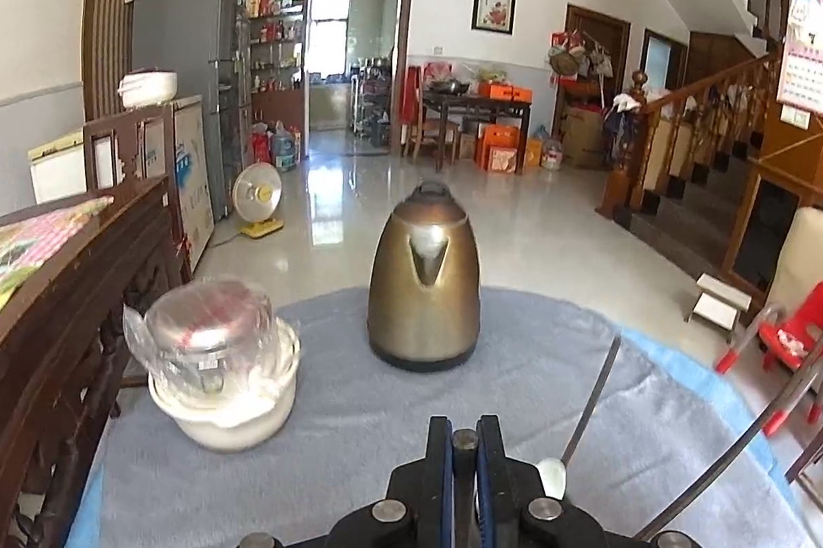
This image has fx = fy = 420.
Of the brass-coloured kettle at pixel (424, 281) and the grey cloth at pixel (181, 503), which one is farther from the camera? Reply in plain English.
Between the grey cloth at pixel (181, 503) and the brass-coloured kettle at pixel (424, 281), the object deeper in the scene is the brass-coloured kettle.
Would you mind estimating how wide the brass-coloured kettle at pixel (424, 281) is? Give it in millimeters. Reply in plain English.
Side to side, the width of the brass-coloured kettle at pixel (424, 281) is about 135 millimeters.
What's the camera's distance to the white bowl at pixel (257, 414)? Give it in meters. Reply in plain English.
Relative to the camera, the white bowl at pixel (257, 414) sits at a depth of 0.362 meters.
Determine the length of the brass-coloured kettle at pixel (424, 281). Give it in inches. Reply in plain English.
The estimate for the length of the brass-coloured kettle at pixel (424, 281) is 9.4 inches.
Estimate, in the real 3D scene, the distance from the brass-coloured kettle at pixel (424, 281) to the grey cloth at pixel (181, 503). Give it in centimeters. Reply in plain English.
Between the brass-coloured kettle at pixel (424, 281) and the grey cloth at pixel (181, 503), the distance is 37.3 centimeters.
